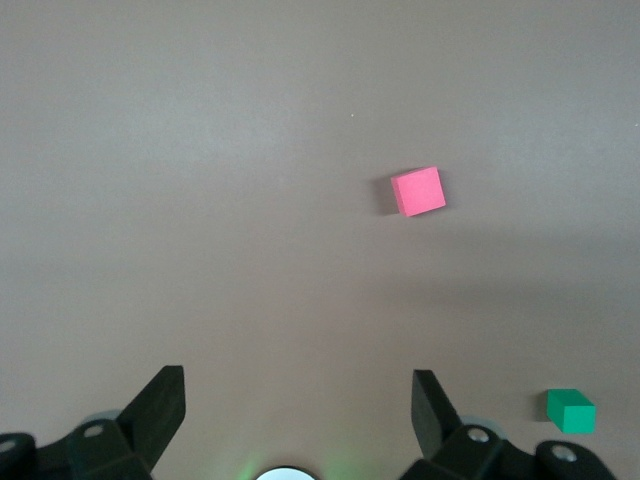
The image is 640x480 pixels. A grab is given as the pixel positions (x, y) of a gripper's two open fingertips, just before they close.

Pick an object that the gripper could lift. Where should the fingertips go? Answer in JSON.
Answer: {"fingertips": [[406, 218], [424, 161]]}

